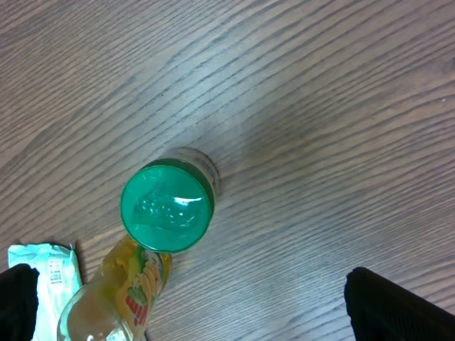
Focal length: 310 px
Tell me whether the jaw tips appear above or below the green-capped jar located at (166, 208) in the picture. Below
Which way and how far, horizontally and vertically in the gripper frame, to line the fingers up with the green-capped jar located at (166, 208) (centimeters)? 2.3 to the left, 4.2 down
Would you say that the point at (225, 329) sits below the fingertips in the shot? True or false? True
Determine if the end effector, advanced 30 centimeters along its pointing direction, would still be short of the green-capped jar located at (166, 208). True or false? False
